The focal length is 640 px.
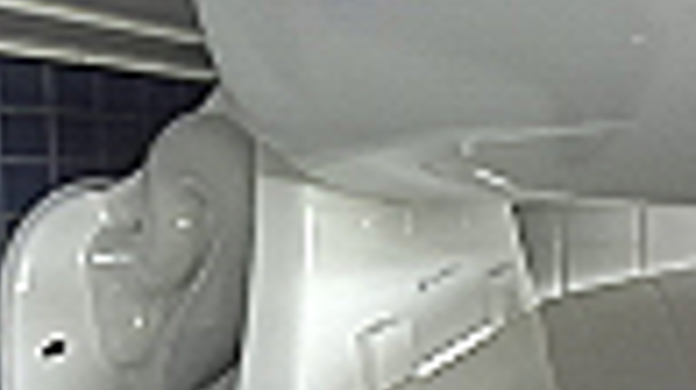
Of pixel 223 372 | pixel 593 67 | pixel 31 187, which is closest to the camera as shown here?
pixel 593 67

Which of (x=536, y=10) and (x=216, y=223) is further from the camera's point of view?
(x=216, y=223)

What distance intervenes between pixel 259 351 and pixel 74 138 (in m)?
0.452

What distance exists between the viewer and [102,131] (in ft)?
2.403

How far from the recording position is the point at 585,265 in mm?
628

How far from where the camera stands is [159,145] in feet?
1.903

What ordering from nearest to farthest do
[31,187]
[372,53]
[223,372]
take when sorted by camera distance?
[372,53] → [223,372] → [31,187]

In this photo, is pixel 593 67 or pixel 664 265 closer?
pixel 593 67

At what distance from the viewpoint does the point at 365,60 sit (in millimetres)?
253

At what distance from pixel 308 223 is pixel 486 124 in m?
0.143

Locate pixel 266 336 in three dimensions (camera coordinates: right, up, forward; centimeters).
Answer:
(-4.4, -7.8, 35.3)

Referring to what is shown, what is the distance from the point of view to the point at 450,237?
45.1 centimetres

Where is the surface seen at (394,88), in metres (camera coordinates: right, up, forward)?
(0.019, 0.042, 0.254)

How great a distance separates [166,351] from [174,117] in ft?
1.041

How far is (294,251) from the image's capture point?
0.355 metres

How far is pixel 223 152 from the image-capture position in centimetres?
53.8

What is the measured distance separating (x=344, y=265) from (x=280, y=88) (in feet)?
0.397

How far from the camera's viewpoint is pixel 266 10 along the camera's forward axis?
272 mm

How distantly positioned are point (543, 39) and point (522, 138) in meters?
0.047

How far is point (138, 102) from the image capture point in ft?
2.525

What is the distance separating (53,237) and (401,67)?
531mm

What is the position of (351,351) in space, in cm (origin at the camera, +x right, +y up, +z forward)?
(0.3, -9.0, 36.6)

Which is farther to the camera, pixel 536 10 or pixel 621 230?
pixel 621 230
